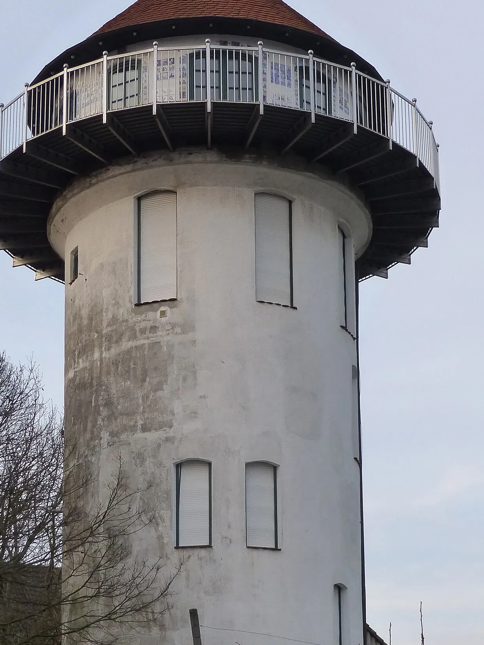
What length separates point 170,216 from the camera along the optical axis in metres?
25.0

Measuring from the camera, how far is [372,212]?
2778 centimetres

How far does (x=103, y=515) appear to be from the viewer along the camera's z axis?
23398 mm

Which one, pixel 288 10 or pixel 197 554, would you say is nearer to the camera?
pixel 197 554

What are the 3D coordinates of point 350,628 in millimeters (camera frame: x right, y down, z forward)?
(1757, 4977, 24140)

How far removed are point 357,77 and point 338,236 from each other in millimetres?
2754

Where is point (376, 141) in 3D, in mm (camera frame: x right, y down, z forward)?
(2273, -3065, 25262)

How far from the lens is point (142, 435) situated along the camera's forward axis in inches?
940

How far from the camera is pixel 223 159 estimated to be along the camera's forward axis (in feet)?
81.5

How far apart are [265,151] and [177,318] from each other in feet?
10.8

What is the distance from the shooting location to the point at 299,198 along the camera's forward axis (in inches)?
997

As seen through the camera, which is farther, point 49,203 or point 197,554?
point 49,203

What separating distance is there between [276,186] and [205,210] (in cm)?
137

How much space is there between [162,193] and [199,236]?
1.18 metres

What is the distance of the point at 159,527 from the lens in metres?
23.3

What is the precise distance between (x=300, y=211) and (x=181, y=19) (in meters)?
3.80

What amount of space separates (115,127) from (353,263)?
513cm

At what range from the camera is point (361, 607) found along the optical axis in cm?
2484

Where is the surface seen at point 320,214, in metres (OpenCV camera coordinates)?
(1.34, -1.85, 25.55)

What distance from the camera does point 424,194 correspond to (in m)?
27.3
